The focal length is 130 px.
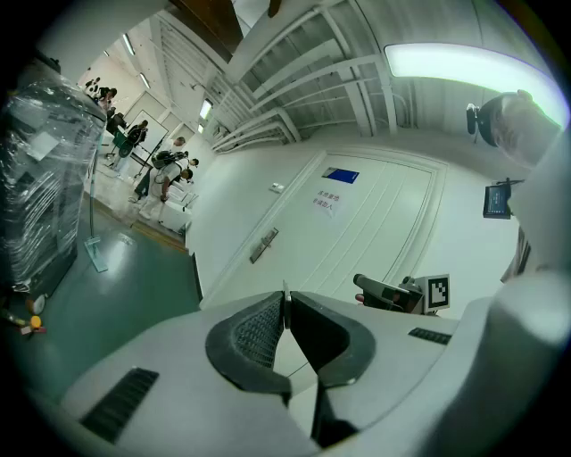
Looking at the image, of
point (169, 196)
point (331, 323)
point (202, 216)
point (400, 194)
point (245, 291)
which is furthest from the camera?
point (169, 196)

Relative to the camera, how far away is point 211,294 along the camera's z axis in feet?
3.846

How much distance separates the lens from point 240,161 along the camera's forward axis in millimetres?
2701

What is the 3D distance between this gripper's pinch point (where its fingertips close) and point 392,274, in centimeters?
68.8

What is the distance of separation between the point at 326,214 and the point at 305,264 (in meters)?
0.366

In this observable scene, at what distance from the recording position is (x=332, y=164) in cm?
110.3

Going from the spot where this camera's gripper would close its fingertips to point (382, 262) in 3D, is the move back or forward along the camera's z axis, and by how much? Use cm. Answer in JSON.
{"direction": "forward", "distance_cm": 47.5}

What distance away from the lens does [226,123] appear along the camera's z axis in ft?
9.405

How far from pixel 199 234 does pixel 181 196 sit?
212.6cm

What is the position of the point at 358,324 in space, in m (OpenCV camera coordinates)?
(0.039, 0.052, 0.057)

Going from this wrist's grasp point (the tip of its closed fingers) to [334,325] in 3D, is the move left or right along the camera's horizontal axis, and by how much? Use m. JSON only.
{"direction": "right", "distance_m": 0.018}

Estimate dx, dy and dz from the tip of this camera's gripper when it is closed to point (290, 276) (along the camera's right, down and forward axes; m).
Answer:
(0.023, 0.266, 0.729)

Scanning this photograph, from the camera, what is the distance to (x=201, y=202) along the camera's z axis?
9.957 feet

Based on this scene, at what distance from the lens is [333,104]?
3.811 feet

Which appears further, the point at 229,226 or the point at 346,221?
the point at 229,226

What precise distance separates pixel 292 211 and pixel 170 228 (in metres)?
2.914

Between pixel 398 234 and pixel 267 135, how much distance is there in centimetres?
246.0

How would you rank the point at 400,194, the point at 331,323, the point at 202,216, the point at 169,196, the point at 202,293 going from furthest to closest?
the point at 169,196 > the point at 202,216 > the point at 202,293 > the point at 400,194 > the point at 331,323

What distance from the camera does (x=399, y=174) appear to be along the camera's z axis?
716mm

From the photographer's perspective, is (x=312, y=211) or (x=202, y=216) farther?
(x=202, y=216)

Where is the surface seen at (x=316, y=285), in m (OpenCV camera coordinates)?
(0.174, 0.333, 0.722)

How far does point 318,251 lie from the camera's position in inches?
32.20

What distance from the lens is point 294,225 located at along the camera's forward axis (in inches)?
40.04

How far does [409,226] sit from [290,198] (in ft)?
2.971

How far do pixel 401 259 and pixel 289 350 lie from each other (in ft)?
2.574

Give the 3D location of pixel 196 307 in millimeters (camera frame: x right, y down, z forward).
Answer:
(-967, 882, 1186)
